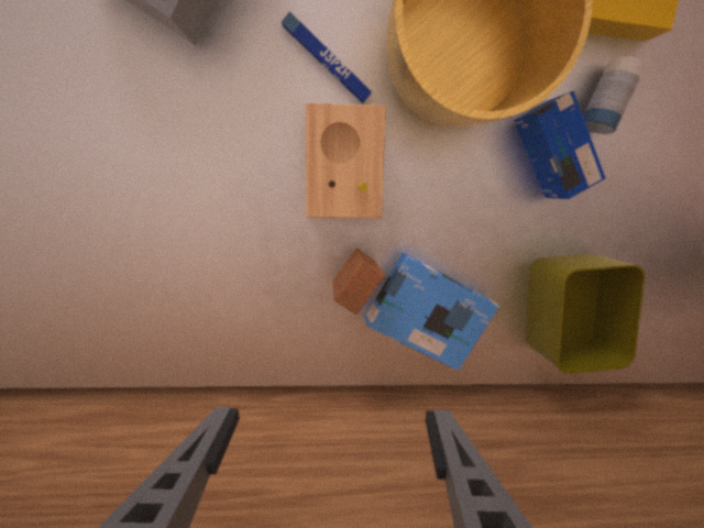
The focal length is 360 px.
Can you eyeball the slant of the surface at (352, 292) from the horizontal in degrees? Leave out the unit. 0
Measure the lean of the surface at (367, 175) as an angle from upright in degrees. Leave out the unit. 90
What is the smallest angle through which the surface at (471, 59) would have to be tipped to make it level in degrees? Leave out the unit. 0
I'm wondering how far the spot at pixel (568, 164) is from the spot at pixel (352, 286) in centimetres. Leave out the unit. 19.1
